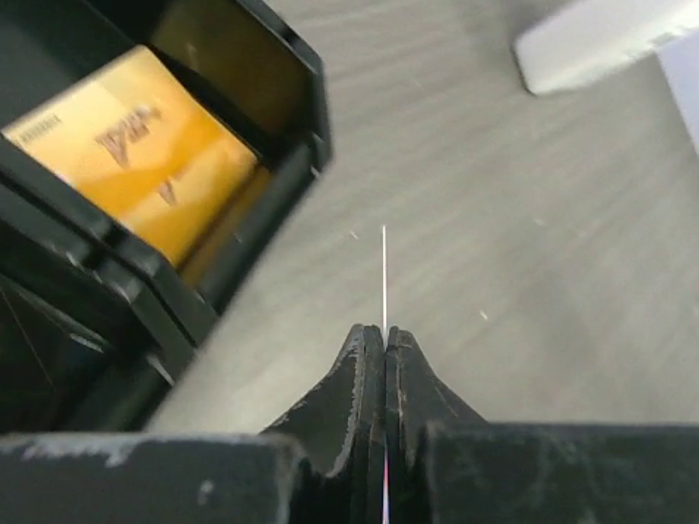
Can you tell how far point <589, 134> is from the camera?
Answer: 47.6 centimeters.
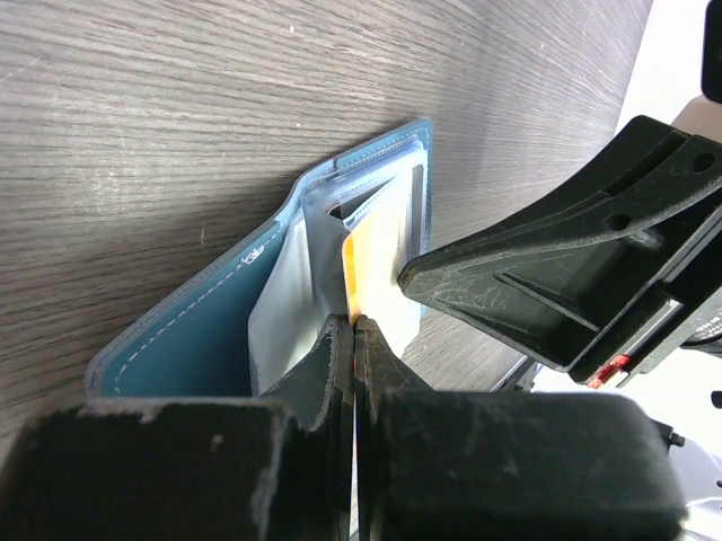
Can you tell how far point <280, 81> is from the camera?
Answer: 12.5 centimeters.
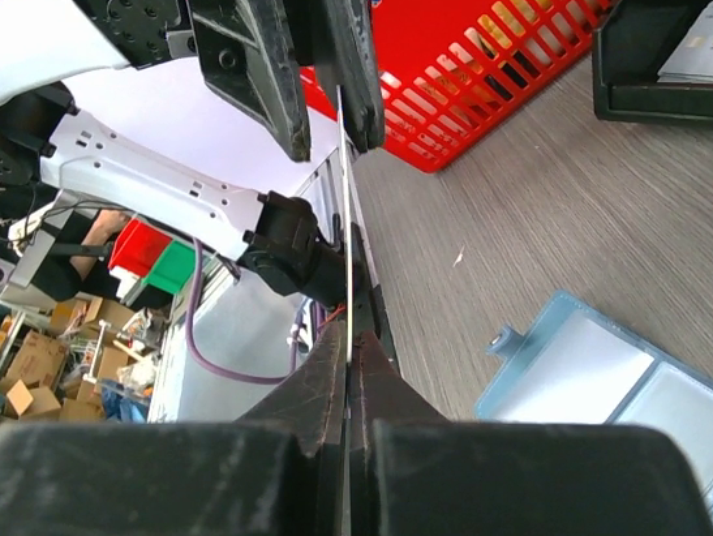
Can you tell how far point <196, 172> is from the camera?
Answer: 49.7 centimeters.
